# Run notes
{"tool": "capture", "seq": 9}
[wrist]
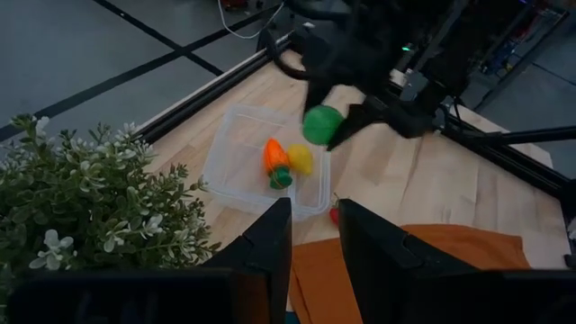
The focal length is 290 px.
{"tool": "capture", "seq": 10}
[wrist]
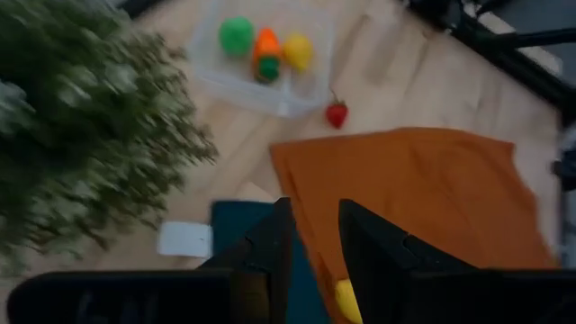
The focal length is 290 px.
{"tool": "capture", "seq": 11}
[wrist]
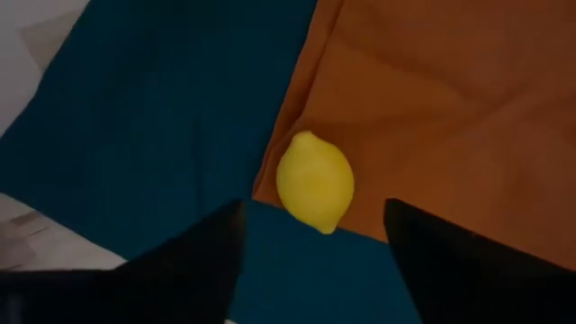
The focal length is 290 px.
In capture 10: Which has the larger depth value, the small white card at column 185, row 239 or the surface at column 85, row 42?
It would be the small white card at column 185, row 239.
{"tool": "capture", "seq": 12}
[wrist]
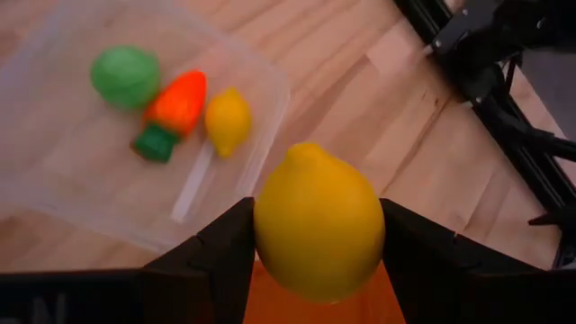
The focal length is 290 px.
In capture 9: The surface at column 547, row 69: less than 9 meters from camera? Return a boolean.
True
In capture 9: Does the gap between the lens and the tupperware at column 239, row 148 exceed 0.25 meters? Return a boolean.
True
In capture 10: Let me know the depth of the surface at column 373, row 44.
It's about 0.532 meters away.
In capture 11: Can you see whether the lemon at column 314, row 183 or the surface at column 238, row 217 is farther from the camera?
I'd go with the lemon at column 314, row 183.
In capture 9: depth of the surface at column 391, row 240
The camera is 0.071 meters from the surface at column 391, row 240.
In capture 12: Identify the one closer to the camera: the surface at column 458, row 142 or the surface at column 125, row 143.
Closer: the surface at column 125, row 143
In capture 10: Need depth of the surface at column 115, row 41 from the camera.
0.160 meters or so.
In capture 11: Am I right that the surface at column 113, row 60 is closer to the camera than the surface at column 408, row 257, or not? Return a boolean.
False
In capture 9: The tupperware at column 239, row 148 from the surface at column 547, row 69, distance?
That's roughly 4.837 meters.
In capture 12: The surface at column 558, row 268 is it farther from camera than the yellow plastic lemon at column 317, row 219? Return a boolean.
True
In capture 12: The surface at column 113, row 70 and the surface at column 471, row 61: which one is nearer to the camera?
I'd say the surface at column 113, row 70.
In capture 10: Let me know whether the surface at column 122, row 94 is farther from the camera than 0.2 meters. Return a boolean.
False
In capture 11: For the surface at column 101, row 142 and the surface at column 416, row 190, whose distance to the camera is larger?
The surface at column 416, row 190 is further away.
